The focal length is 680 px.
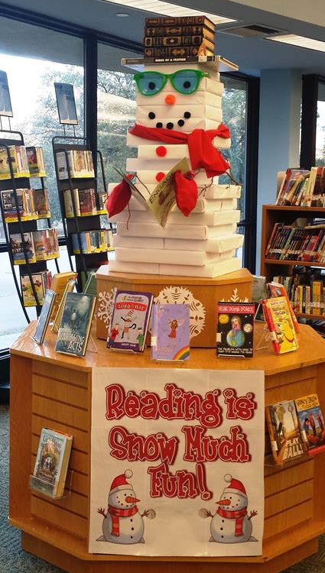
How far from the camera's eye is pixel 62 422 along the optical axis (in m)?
2.77

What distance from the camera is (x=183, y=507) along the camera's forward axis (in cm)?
260

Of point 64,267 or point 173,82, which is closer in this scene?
point 173,82

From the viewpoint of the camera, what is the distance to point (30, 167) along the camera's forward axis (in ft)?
16.3

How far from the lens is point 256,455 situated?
102 inches

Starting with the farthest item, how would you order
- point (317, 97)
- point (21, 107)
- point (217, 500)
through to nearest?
1. point (317, 97)
2. point (21, 107)
3. point (217, 500)

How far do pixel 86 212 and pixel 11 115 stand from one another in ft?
3.16

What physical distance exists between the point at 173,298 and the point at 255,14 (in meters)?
3.13

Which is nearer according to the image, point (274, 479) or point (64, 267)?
point (274, 479)

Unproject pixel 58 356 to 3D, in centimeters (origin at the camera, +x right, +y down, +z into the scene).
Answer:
(-42, 28, 274)

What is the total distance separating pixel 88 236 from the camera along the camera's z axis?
216 inches

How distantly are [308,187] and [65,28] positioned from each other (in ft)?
8.23

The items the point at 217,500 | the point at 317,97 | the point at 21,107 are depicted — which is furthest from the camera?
the point at 317,97

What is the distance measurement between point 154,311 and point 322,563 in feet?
4.29

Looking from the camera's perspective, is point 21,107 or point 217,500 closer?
point 217,500

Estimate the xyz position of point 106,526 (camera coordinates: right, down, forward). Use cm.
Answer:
(-21, 91, 261)

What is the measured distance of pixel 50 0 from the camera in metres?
4.96

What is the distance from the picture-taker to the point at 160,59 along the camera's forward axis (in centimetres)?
293

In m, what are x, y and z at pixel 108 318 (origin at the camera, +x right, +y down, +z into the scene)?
(-0.24, 0.14, 3.01)

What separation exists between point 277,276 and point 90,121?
2.23 meters

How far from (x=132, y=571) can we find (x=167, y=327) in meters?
0.98

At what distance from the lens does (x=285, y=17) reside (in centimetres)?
522

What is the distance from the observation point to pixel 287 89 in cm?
800
